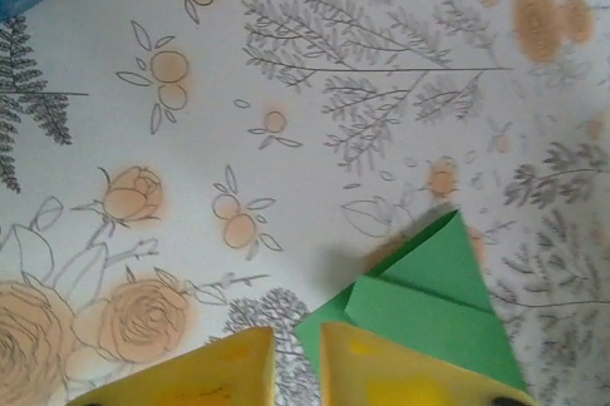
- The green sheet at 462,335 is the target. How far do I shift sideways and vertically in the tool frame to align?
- right: 7.7 cm and down: 9.3 cm
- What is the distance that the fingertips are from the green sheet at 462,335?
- 15.5 cm
